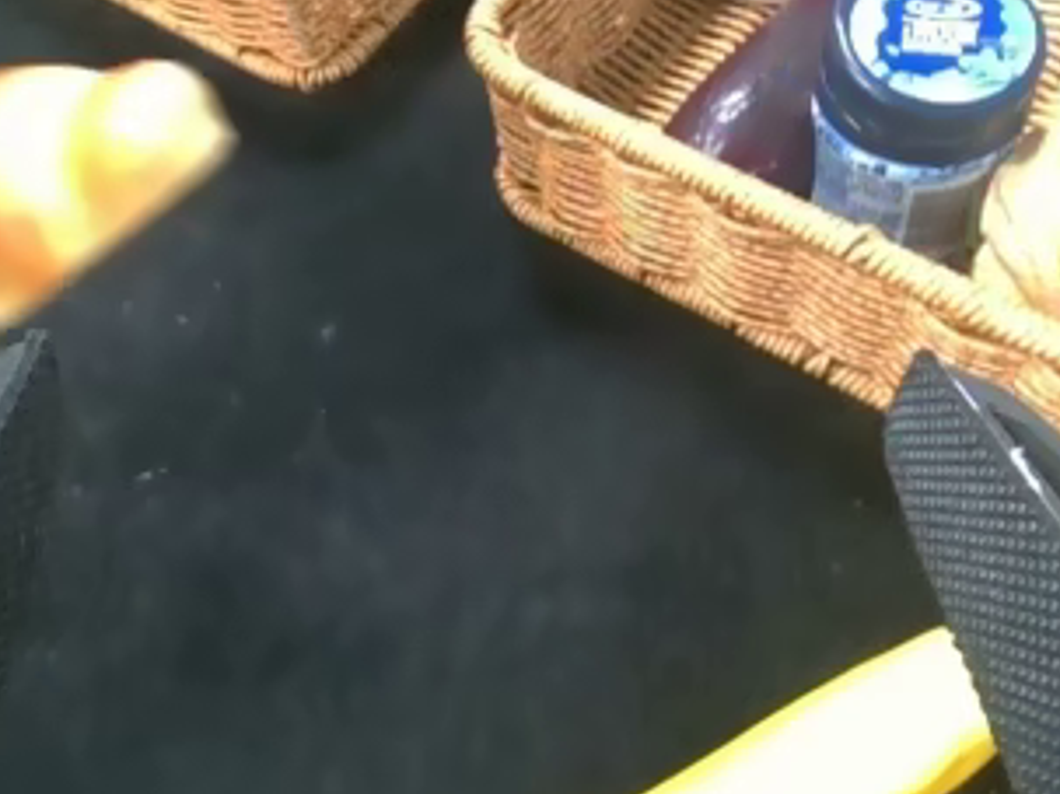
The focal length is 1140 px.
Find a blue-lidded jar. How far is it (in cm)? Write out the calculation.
Position in the image: (932, 64)
Edges: (825, 73), (1020, 129)
Size in pixels = √((1020 - 825)² + (129 - 73)²) = 203 px
Physical size ≈ 4.6 cm
Distance from the camera = focal length × physical size / size in pixels = 1140 × 4.6 / 203 = 25.8 cm
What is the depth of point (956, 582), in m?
0.111
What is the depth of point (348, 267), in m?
0.386
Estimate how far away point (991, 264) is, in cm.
27.9
